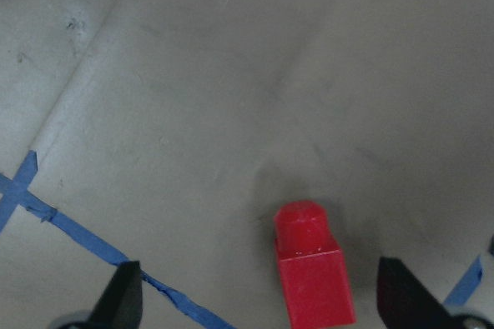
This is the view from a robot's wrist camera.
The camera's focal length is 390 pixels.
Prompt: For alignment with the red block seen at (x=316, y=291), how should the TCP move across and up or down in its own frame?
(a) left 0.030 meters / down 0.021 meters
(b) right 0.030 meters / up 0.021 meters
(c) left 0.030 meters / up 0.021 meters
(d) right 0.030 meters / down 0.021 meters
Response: d

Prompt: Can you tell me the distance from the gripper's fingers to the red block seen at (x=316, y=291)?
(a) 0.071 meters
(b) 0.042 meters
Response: b

